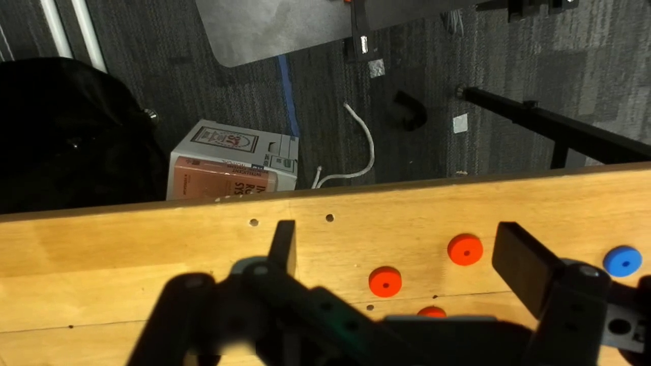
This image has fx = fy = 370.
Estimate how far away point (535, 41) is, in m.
1.138
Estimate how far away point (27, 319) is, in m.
0.438
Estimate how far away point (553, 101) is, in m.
1.216
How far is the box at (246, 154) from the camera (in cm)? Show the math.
Actual size ≈ 36.5 cm
Endpoints: (170, 160), (297, 151)
Size in pixels = √((297 - 170)² + (160 - 151)²) = 127 px
Depth = focal length · actual size / size in pixels = 370 · 36.5 / 127 = 106.3 cm
